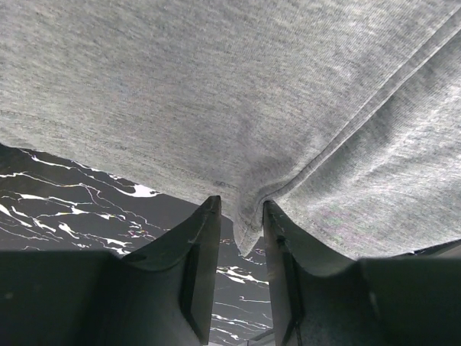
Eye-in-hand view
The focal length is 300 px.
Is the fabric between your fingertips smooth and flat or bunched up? Bunched up.
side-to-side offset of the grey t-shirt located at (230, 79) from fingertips Roughly 0.4 centimeters left.
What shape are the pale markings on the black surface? They are thin, jagged, branching lines, like veins in marble.
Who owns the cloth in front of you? Can't tell from a photo.
